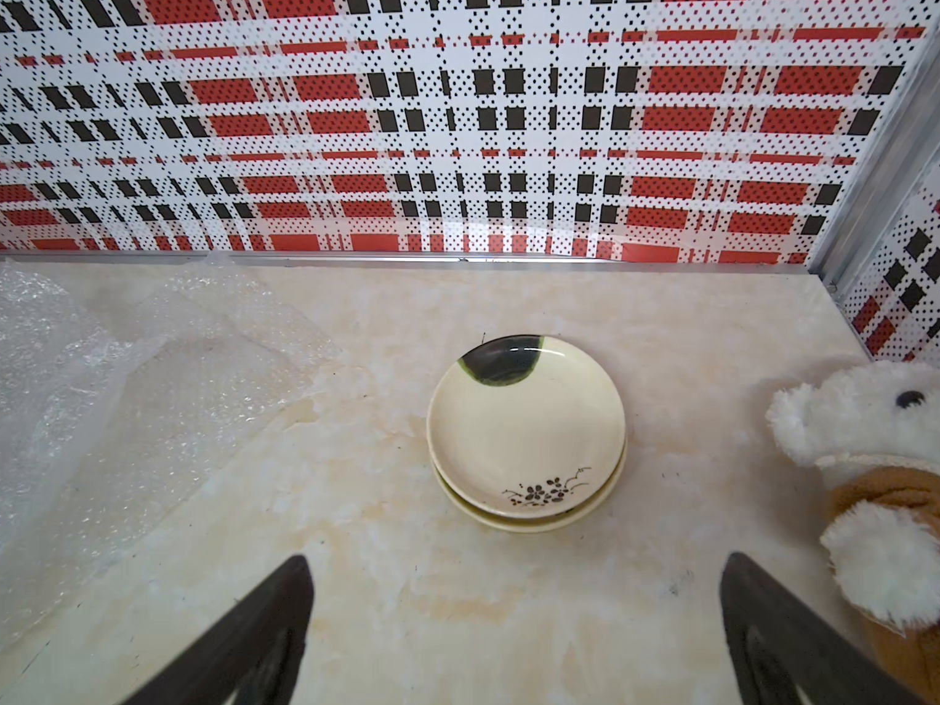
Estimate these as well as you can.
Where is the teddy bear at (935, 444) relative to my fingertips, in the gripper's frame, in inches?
9.1 inches to the right, 2.2 inches down, 4.6 inches forward
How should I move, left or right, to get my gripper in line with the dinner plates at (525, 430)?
right
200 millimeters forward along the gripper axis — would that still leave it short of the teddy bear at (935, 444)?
no
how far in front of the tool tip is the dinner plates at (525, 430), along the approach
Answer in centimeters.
21.3 centimeters
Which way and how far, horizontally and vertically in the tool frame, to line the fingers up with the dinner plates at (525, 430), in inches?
0.5 inches to the right, 4.7 inches down
